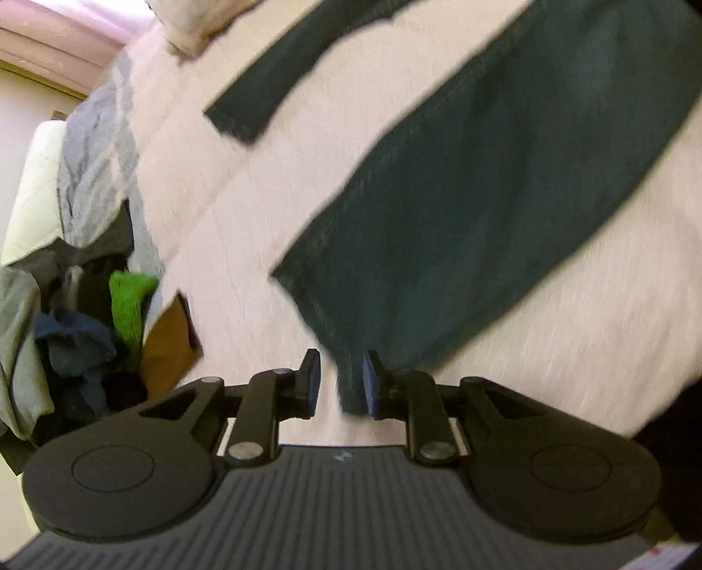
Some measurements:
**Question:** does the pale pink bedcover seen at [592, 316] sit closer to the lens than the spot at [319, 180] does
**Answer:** yes

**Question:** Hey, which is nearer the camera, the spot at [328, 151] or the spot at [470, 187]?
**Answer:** Should be the spot at [470, 187].

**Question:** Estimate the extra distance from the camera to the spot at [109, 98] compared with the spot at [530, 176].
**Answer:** Estimated 19.6 inches.

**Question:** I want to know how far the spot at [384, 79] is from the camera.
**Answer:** Estimated at 10.9 inches.

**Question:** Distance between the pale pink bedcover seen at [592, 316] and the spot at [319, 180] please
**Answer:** About 10.3 inches, straight-line.

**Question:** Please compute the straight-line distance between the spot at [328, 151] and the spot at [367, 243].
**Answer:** roughly 4.2 inches

